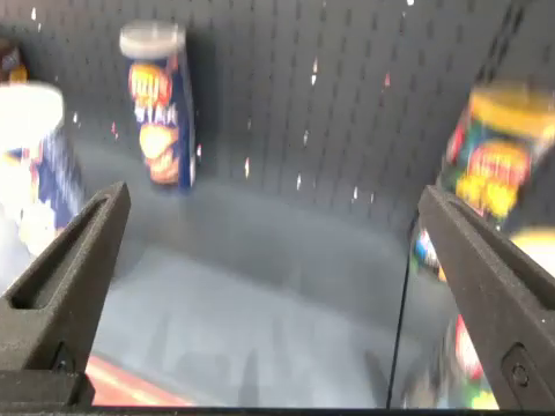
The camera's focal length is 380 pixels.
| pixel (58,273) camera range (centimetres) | 8.4 |
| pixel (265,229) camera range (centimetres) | 49.1 |
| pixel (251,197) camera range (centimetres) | 53.3 |
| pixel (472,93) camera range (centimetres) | 37.3 |
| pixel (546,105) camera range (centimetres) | 34.4 |
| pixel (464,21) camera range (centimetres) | 34.4 |
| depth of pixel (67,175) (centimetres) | 28.6 |
